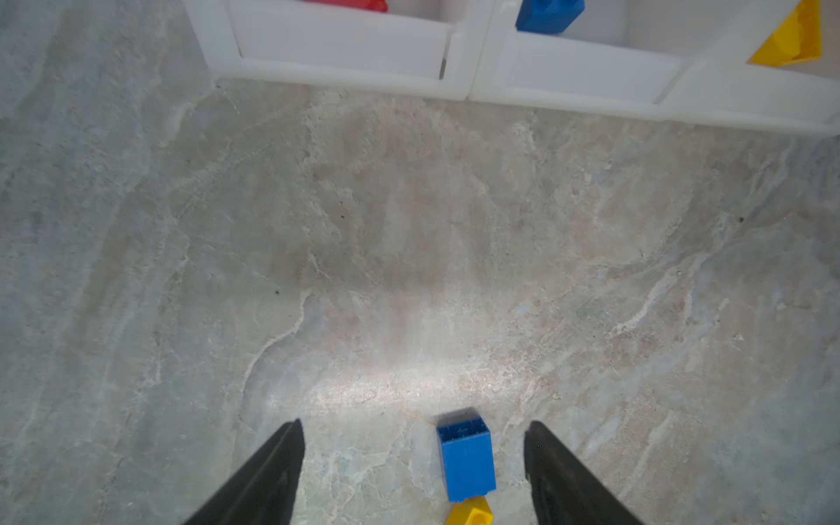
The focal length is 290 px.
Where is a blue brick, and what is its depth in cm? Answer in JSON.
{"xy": [462, 438], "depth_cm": 18.2}
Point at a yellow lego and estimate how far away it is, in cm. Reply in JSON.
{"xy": [474, 505], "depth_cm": 18.6}
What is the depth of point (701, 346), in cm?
22.1
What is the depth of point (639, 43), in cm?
17.0
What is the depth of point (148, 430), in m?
0.168
